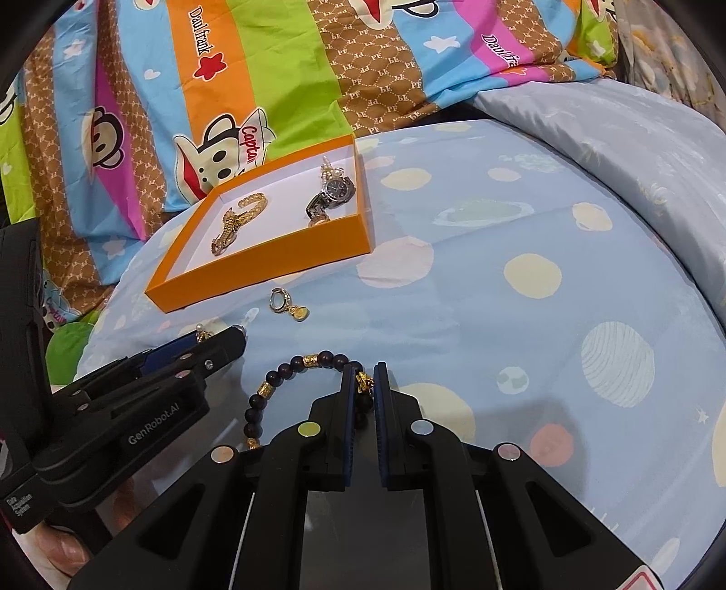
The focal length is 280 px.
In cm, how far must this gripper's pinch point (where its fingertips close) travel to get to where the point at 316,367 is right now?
2.9

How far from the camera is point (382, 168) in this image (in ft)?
0.894

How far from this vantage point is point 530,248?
0.493ft

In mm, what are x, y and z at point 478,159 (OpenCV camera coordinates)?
(113, -146, 238)

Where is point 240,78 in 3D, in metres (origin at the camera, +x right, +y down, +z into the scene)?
(-0.228, -0.414, 0.349)

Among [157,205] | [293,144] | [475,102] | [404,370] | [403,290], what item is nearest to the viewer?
[404,370]

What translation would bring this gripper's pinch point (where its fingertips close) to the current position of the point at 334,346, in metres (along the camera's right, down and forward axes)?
(-0.018, -0.015, 0.018)

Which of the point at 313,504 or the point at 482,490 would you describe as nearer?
the point at 482,490

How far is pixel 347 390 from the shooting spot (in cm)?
9.8

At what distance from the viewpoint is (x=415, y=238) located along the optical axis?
0.604 ft

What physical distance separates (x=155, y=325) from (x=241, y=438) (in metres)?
0.174

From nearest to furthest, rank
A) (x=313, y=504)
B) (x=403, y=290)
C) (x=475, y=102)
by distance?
(x=313, y=504), (x=403, y=290), (x=475, y=102)

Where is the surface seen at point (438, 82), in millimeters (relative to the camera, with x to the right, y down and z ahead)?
(118, -359, 336)

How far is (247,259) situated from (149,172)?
0.550 metres

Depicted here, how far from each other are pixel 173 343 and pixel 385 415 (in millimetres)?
146

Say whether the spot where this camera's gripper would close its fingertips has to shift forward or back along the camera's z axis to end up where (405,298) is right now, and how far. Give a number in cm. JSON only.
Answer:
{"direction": "forward", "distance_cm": 2.5}

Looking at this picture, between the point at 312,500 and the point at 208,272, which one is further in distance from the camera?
the point at 208,272

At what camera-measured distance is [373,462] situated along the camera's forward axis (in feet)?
0.340

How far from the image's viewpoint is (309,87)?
1.186 feet

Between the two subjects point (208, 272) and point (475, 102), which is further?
point (475, 102)

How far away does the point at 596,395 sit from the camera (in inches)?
3.46

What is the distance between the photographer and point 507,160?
8.92 inches

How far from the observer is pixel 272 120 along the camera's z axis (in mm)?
394

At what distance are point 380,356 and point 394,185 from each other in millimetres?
173

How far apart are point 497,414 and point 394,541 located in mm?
67

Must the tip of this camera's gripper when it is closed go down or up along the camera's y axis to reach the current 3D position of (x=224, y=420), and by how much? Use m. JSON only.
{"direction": "down", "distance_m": 0.029}

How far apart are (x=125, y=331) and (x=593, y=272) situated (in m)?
0.429
